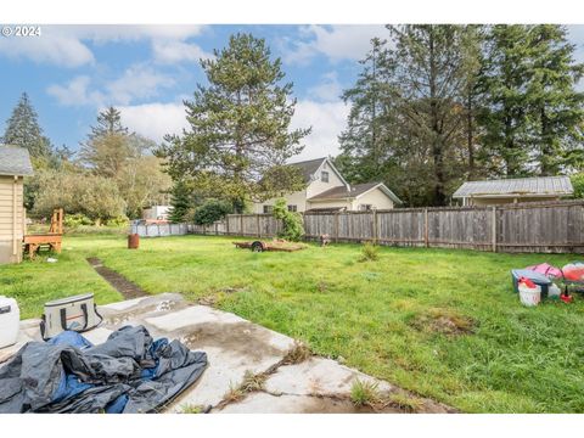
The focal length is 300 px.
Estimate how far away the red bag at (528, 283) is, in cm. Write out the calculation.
Endpoints: (519, 279), (536, 287)
Real span ≈ 21.1 cm
Apparent span = sqrt((536 - 519)^2 + (287 - 279)^2) = 19 px
Depth = focal length * real span / apparent span = 300 * 21.1 / 19 = 333.2 cm
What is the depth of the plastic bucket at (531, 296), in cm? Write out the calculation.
Endpoints: (518, 295), (540, 295)
Real span ≈ 25.2 cm
Apparent span = 540 - 518 = 22 px
Depth = focal length * real span / apparent span = 300 * 25.2 / 22 = 343.6 cm
